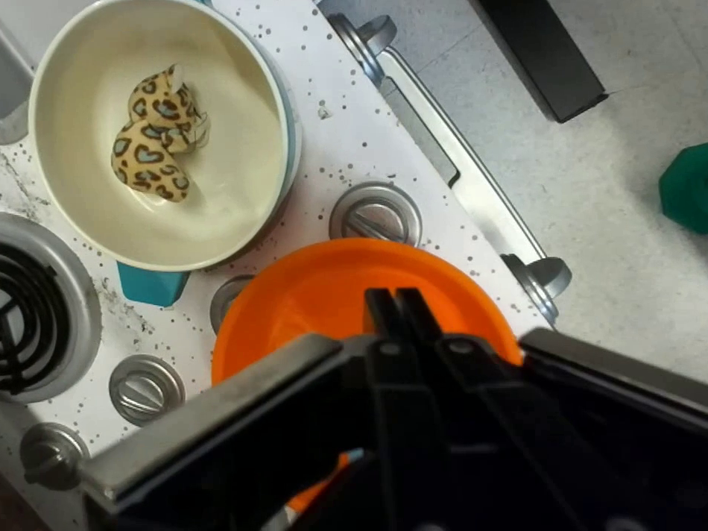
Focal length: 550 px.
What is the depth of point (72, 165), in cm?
28.3
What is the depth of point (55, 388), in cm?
38.9
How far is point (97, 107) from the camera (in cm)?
29.2
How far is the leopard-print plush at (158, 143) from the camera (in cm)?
27.5
